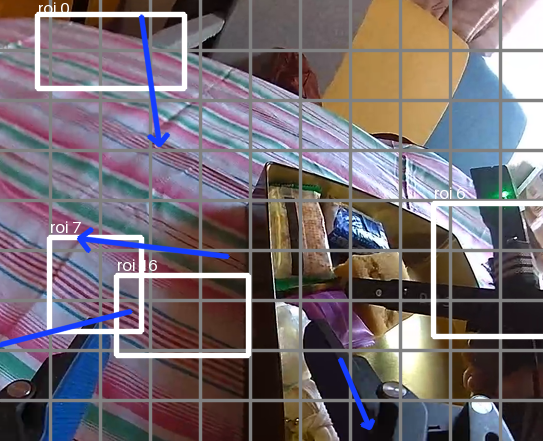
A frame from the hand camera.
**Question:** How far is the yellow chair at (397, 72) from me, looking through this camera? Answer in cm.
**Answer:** Around 92.3 cm

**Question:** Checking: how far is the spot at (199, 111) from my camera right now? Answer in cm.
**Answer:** Around 39.8 cm

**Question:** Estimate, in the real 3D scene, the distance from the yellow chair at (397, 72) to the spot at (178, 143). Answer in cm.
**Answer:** Around 86.7 cm

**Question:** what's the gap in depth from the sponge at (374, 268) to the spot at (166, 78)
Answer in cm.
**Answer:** Around 16.0 cm

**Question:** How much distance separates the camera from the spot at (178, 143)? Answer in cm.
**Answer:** Around 33.6 cm

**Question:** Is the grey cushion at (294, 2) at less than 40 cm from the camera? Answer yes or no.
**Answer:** No

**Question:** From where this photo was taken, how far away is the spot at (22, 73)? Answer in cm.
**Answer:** Around 30.9 cm

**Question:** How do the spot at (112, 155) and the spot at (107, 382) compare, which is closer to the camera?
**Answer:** The spot at (107, 382)

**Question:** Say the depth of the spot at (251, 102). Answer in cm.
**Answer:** Around 47.4 cm

